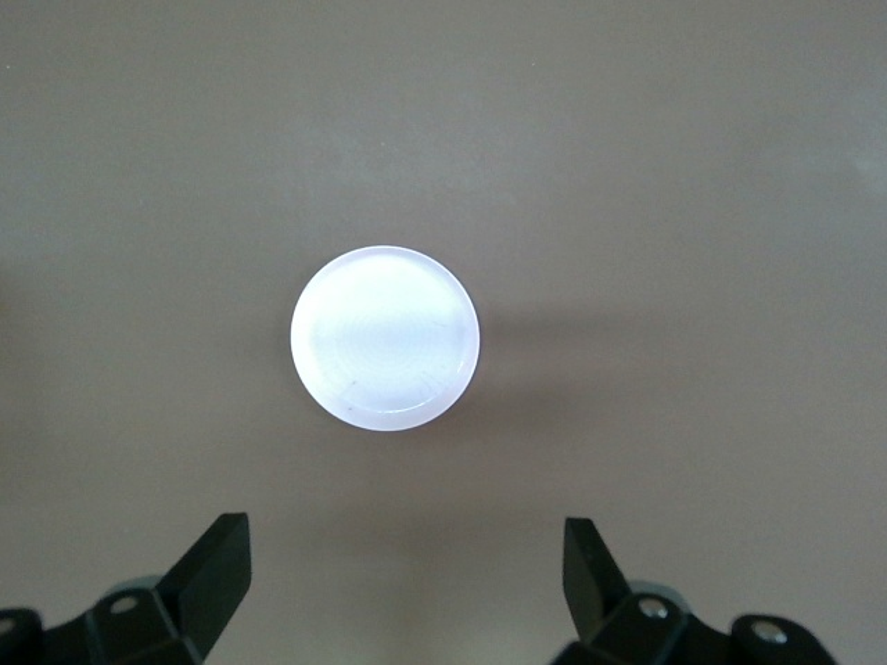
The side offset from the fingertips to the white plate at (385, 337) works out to 5 centimetres to the left.
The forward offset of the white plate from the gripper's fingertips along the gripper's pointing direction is 38 centimetres.
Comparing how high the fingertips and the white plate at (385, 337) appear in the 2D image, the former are lower.
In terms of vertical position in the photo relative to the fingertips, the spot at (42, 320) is further up.
